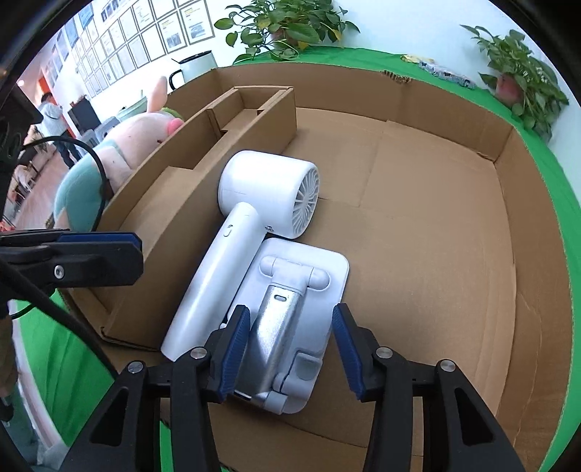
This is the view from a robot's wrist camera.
From the lens, point (311, 401) is about 11.4 centimetres away.
The distance from the camera to point (176, 328) is 10.7 centimetres.
Point (445, 156) is at a depth of 19.9 centimetres.
Measured from the camera, point (410, 87) is 18.0 centimetres away.
Given point (233, 431) and point (232, 132), the farther one from the lens is point (232, 132).
The depth of point (336, 296) is 13.1 centimetres.
